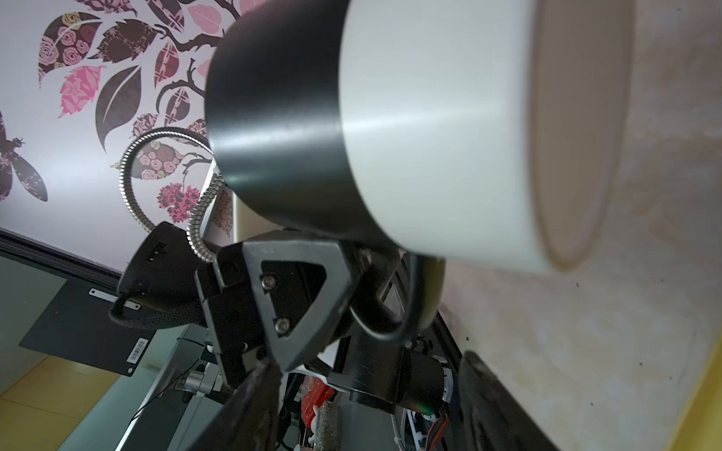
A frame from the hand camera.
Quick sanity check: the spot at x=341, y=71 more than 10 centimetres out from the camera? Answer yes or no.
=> No
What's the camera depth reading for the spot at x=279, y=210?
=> 10.1 centimetres
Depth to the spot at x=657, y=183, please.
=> 24.4 centimetres
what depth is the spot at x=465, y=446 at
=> 6.4 centimetres
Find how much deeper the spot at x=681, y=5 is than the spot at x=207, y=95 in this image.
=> 18.0 centimetres
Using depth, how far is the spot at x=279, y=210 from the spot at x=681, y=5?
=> 43.8 centimetres
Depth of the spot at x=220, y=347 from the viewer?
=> 16.1 centimetres
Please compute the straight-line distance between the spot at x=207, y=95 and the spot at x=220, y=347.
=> 12.1 centimetres
